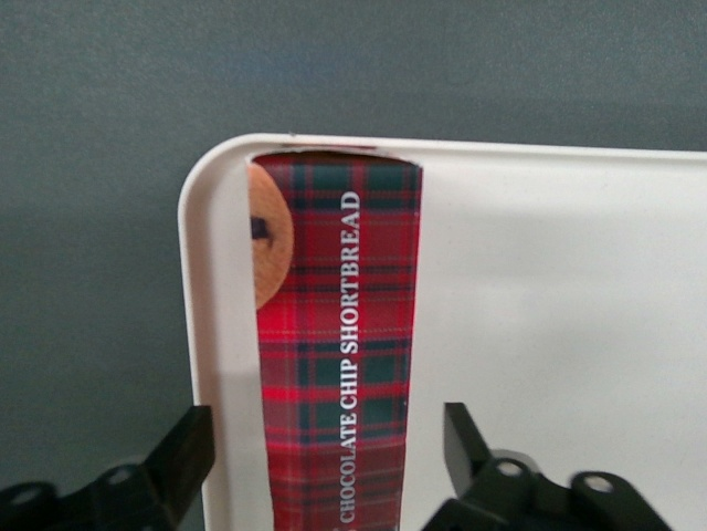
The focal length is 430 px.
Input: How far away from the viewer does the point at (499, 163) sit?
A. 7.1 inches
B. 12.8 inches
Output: A
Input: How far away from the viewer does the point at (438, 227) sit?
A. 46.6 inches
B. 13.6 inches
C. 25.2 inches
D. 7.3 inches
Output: D
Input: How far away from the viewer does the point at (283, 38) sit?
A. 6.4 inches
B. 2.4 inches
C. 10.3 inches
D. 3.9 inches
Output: A
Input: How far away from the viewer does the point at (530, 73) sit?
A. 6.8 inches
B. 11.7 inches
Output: A
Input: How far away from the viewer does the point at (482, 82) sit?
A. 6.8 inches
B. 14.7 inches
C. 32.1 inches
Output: A
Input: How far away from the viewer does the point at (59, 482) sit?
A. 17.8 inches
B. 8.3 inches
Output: B
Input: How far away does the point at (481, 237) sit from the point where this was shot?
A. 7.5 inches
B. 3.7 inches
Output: A
